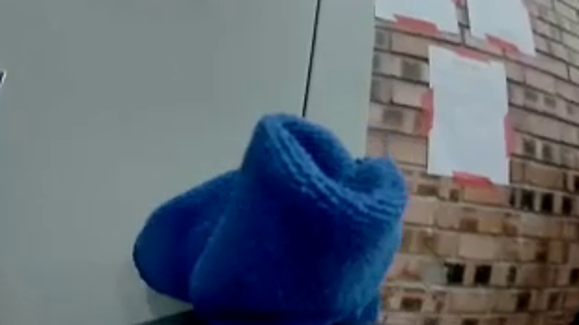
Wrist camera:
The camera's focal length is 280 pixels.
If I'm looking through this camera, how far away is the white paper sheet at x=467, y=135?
approximately 54.3 centimeters

